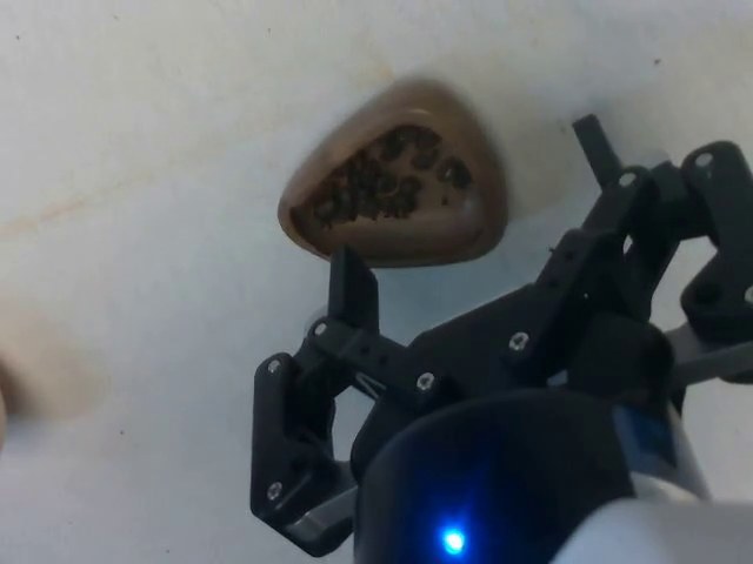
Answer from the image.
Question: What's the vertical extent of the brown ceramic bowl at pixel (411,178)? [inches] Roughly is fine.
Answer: 1 inch

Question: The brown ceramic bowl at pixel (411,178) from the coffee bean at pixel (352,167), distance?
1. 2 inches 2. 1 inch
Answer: 2.

